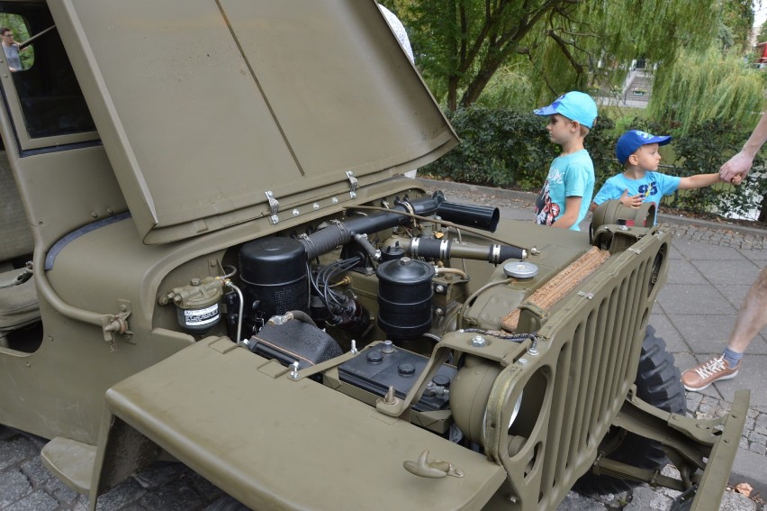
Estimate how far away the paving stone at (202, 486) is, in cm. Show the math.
Edge pixels: (186, 470), (217, 499)
True size ≈ 18.9 cm
Apparent size = sqrt((217 - 186)^2 + (499 - 470)^2) = 42 px
Focal length ≈ 600 px
Depth = focal length * true size / apparent size = 600 * 18.9 / 42 = 270.0 cm
